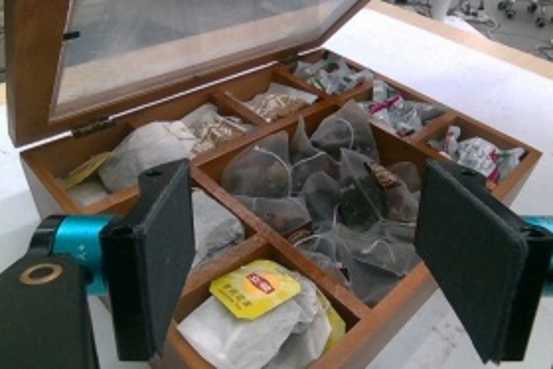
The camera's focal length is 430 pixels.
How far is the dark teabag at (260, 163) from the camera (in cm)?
24.7
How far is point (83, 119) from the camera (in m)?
0.245
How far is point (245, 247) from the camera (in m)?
0.196
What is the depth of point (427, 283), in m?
0.204
